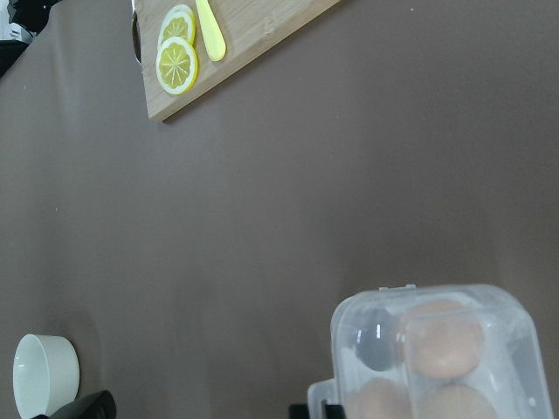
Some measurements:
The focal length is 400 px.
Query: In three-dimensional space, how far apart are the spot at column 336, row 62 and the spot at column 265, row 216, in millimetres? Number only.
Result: 147
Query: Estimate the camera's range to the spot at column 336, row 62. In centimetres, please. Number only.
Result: 33.4
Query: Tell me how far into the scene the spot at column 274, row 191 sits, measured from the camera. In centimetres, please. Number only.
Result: 36.6
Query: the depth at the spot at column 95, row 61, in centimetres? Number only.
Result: 59.0
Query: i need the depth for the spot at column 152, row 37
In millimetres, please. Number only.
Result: 469
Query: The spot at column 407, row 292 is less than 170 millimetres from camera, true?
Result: no
